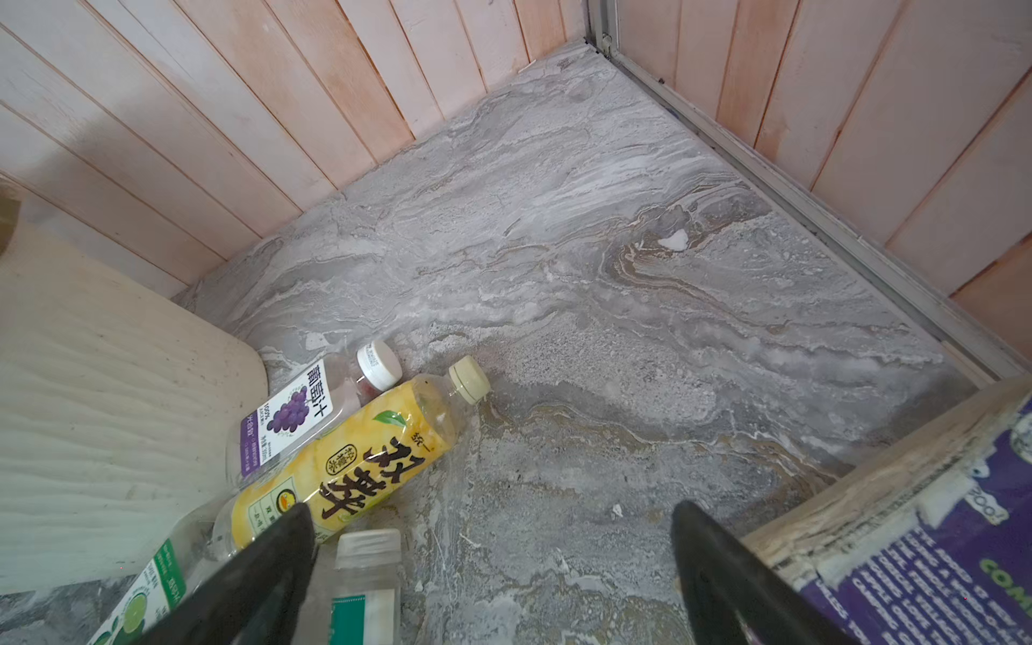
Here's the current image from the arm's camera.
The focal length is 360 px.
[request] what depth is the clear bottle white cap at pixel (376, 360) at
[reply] 11.5 inches.
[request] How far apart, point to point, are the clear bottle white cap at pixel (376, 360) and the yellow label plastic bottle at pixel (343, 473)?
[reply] 3.3 inches.
